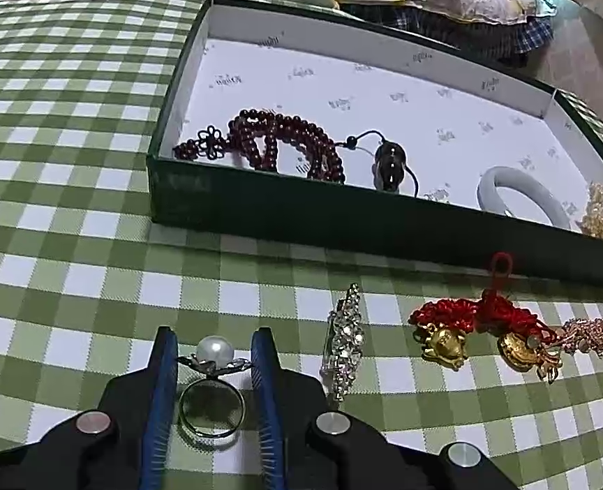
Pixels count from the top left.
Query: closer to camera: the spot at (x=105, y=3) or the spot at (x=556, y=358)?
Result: The spot at (x=556, y=358) is nearer the lens.
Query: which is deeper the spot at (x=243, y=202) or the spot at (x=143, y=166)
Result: It would be the spot at (x=143, y=166).
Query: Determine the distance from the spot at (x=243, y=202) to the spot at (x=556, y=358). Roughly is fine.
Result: I get 16 cm.
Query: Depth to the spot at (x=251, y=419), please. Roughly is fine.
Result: 13 cm.
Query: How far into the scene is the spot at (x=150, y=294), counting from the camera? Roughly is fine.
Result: Somewhere near 15 cm.
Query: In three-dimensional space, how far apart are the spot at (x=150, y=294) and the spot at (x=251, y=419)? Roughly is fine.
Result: Roughly 6 cm.
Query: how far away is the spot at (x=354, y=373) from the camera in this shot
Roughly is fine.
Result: Around 15 cm.
